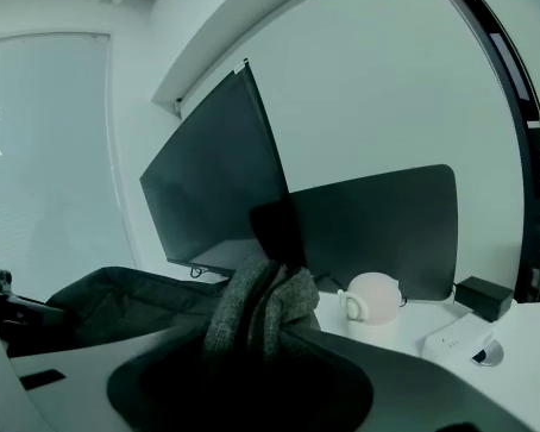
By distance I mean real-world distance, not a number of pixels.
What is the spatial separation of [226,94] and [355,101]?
0.373 m

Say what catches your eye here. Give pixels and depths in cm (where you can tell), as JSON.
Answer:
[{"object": "white box", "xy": [458, 344]}, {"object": "small white jug", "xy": [375, 295], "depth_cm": 17.2}]

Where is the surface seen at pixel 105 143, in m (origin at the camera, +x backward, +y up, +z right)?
(-0.656, 0.392, -0.793)

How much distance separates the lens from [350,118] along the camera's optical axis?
0.464 m

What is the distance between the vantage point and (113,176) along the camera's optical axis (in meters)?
0.679

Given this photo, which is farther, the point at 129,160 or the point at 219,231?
the point at 129,160

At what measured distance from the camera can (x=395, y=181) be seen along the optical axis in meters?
0.282

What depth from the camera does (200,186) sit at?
0.359 m

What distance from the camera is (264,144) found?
246 mm

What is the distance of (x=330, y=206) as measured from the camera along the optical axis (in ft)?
1.189

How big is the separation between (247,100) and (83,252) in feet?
2.923

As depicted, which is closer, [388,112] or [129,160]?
[388,112]

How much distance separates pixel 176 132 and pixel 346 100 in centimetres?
45.3

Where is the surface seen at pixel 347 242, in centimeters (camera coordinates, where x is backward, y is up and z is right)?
(-35.2, -5.0, 15.8)

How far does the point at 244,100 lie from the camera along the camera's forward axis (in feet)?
0.798

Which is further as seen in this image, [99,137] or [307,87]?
[99,137]

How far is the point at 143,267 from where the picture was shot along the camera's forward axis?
70.7cm

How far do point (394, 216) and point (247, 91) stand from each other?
0.307 metres
